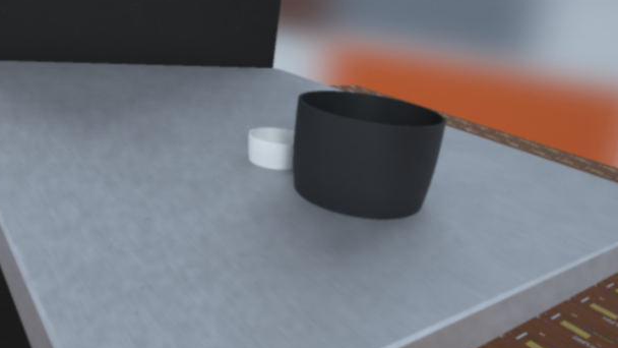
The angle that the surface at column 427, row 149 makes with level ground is 89 deg.
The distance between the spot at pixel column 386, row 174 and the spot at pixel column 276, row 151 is 118 millimetres.
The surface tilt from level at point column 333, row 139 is 89 deg.
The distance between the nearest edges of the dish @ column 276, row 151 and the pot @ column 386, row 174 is 7 millimetres.
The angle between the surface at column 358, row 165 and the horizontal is 87 deg.
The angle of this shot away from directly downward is 71 deg.
